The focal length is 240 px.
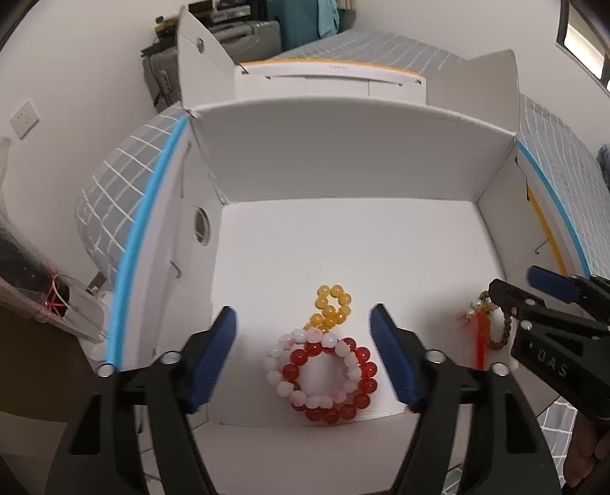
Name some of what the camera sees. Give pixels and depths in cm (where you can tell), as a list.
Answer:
- pale pink bead bracelet (278, 371)
- open white cardboard box (343, 174): 23.3 cm
- red bead bracelet (359, 391)
- yellow bead bracelet (331, 303)

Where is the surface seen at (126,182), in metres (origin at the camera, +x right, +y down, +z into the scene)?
(-0.270, -0.100, 0.285)

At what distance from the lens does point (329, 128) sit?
186 mm

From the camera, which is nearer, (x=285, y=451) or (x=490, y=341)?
(x=285, y=451)

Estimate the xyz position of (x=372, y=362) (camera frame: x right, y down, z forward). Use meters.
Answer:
(0.055, 0.093, 0.174)

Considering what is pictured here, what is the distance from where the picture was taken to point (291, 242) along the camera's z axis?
9.25 inches

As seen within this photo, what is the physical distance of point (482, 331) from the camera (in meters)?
0.181

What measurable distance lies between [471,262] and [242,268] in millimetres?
244

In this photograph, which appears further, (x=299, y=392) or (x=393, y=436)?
(x=299, y=392)

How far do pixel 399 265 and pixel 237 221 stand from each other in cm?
17.0

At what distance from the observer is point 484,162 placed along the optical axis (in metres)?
0.208

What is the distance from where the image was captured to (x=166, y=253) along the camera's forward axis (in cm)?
13.1

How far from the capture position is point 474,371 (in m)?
0.064

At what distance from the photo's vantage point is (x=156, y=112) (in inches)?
25.65

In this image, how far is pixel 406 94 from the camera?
34.8cm

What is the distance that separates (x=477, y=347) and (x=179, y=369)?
0.246 metres

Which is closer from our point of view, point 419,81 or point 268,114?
point 268,114

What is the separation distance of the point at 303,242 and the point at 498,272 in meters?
0.233
